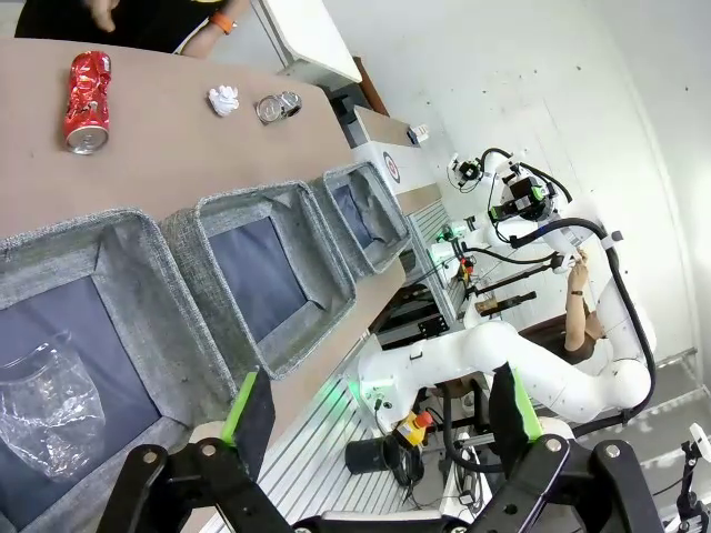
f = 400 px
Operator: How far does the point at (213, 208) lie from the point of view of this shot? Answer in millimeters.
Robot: approx. 480 millimeters
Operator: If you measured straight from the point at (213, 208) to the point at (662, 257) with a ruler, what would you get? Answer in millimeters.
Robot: approx. 3708 millimeters
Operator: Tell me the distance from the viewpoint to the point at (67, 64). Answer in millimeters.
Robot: approx. 356 millimeters
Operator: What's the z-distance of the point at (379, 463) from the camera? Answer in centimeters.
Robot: approx. 82.0 centimeters
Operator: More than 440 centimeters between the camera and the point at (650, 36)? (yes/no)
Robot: no
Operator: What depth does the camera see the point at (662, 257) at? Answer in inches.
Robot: approx. 111.6 inches
